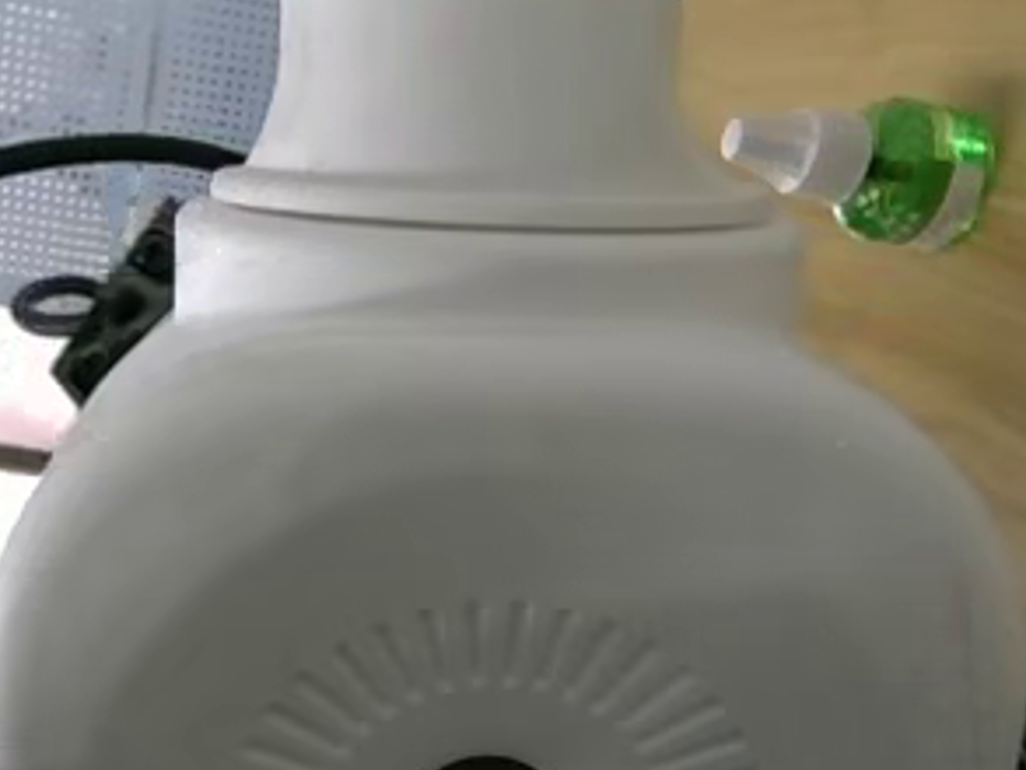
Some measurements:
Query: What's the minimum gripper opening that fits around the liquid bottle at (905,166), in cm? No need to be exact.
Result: 3 cm
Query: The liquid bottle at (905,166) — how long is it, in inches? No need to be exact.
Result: 3 in
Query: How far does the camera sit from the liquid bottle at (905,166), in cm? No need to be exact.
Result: 41 cm
